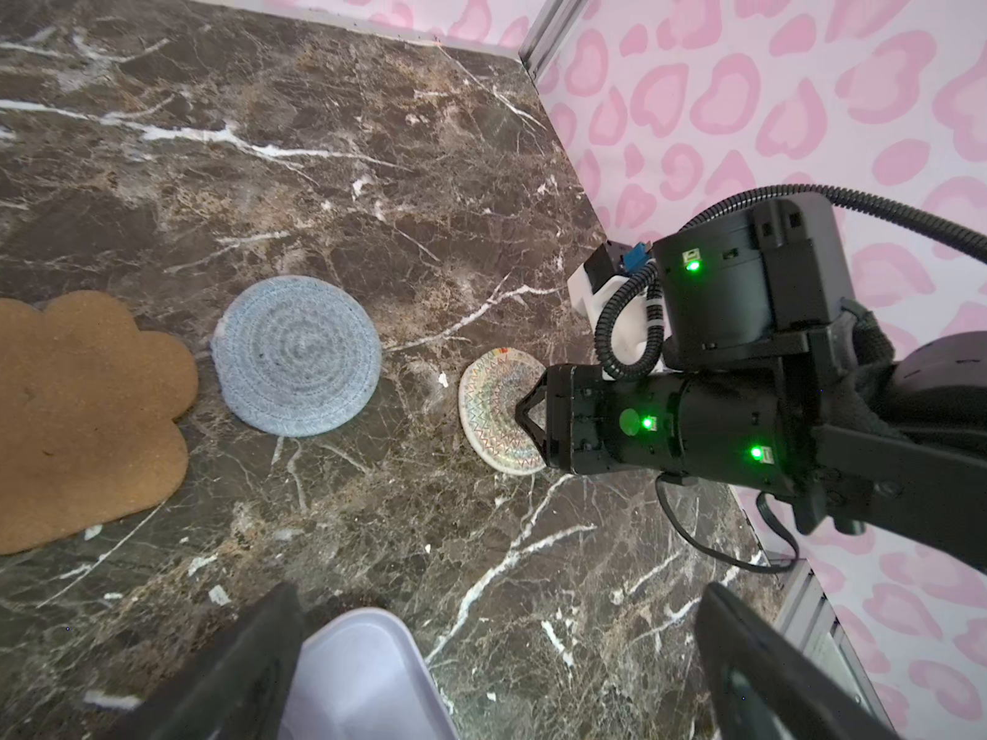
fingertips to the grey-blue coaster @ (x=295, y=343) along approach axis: 20.0 cm
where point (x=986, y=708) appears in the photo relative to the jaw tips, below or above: below
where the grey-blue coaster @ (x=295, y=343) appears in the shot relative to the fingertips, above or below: above
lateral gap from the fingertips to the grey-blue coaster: 13.3 cm to the left
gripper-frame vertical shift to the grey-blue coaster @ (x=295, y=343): 2.4 cm down
